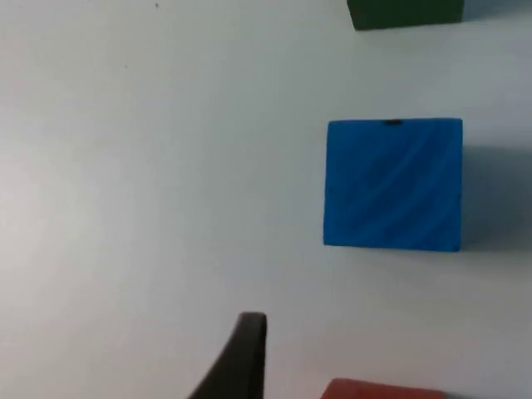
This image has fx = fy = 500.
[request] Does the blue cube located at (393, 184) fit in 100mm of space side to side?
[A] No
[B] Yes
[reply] B
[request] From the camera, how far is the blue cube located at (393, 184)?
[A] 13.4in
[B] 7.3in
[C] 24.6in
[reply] B
